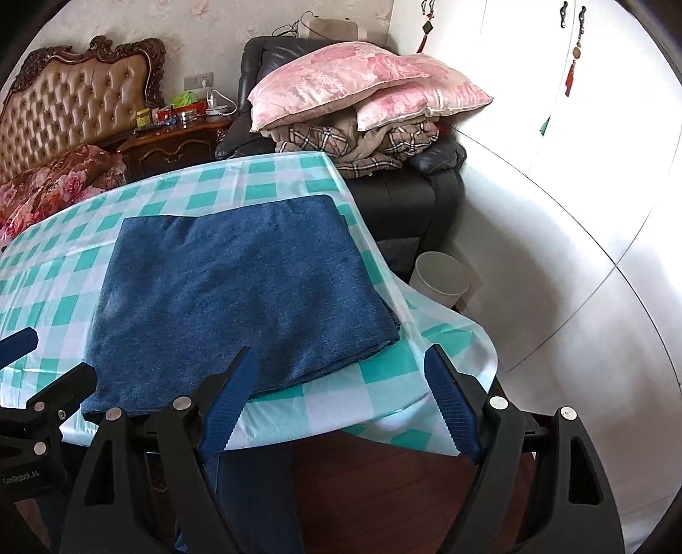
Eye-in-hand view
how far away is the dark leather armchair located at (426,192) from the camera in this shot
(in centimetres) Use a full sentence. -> Relative to the camera, the dark leather armchair located at (426,192) sits at a depth of 87.3 cm.
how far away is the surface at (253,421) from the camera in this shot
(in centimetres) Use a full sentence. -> Relative to the camera, the surface at (253,421) sits at a depth of 19.6 cm.
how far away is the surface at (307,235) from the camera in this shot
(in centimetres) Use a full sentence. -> Relative to the camera, the surface at (307,235) sits at a depth of 29.4 cm.
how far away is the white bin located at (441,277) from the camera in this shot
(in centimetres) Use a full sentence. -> Relative to the camera, the white bin located at (441,277) sits at a depth of 103.9 cm.
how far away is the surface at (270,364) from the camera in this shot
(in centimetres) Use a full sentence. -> Relative to the camera, the surface at (270,364) sits at a depth of 20.2 cm.
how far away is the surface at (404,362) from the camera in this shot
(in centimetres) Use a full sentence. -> Relative to the camera, the surface at (404,362) sits at a depth of 24.7 cm.
